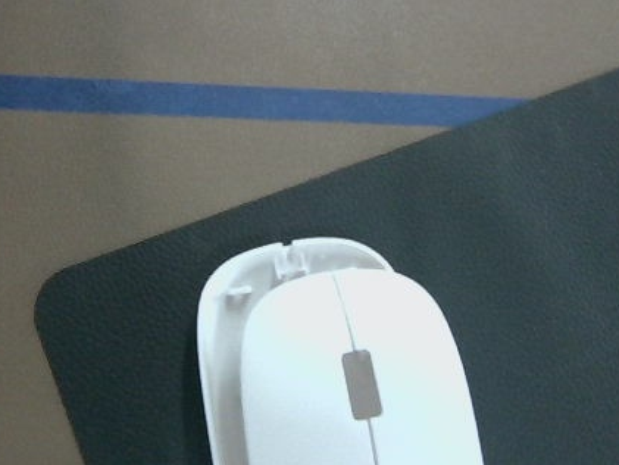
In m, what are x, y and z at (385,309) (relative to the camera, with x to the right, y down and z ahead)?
(0.019, 0.019, 0.170)

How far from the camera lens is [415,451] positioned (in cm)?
16.2

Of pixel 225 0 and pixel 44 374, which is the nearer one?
pixel 44 374

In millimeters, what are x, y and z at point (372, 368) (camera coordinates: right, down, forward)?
(15, 32, 164)

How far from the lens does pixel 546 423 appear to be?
19.5 cm

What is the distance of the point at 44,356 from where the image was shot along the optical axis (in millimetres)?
178

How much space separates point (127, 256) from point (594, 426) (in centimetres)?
14.0

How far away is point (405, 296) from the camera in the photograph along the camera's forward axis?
0.173 m

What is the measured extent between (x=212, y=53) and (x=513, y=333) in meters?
0.119

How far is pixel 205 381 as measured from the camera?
174 millimetres

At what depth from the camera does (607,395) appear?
0.198 metres

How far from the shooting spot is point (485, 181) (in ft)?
0.668

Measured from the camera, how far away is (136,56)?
7.66 inches

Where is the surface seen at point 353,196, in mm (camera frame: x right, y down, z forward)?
(13, -10, 197)

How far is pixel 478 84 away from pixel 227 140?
0.261 feet

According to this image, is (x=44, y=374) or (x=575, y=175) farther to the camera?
(x=575, y=175)

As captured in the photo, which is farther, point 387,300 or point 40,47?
point 40,47

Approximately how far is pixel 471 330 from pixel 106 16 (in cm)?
13.8

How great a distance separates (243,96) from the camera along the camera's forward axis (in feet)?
0.648

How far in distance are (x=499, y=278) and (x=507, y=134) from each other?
0.044 m

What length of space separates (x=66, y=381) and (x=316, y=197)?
83mm
